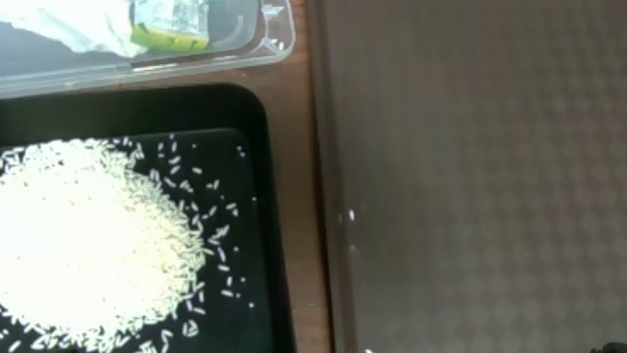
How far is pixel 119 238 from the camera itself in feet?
1.073

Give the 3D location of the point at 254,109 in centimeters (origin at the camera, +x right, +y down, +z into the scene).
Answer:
(-3.5, -4.0, 33.3)

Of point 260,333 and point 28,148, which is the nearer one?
point 260,333

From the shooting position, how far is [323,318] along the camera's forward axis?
0.322 meters

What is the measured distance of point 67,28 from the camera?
35.6 cm

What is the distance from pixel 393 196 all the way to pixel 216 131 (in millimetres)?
121

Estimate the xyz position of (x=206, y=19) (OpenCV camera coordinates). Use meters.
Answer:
(-0.068, -0.101, 0.358)

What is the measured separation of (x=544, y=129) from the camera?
0.380m

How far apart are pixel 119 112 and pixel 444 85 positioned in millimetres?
215

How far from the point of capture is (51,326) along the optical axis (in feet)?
1.007

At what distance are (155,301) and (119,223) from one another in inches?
2.04

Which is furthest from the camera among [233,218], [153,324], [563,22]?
[563,22]

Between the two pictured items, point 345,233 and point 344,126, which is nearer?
point 345,233

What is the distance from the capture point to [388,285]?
0.331 m

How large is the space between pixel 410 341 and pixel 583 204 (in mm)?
152

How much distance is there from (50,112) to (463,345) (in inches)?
10.92

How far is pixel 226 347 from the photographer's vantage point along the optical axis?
0.311m

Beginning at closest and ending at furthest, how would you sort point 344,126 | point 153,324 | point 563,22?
point 153,324 < point 344,126 < point 563,22

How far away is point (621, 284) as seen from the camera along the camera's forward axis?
13.51 inches

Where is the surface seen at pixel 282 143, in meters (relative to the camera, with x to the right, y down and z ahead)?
(-0.019, -0.021, 0.360)

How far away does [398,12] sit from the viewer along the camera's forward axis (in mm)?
405

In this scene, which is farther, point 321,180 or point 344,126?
point 344,126

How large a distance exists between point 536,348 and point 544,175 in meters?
0.115
